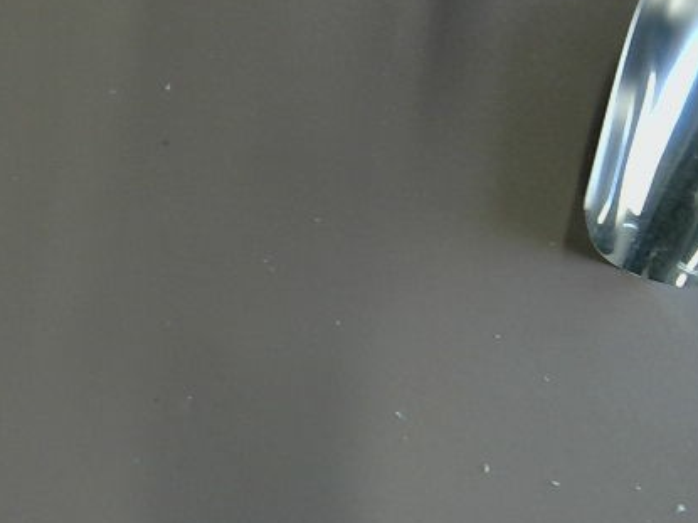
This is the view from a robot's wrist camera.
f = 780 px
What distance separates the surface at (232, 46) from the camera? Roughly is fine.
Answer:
33 cm.
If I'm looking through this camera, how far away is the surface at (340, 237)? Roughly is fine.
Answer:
33 cm.
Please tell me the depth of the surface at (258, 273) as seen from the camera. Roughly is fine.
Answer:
33 cm.
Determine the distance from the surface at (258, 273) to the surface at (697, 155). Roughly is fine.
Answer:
18 cm.
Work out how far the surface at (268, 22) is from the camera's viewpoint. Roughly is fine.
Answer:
33 cm.
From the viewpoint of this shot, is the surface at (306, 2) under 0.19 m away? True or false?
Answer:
False.
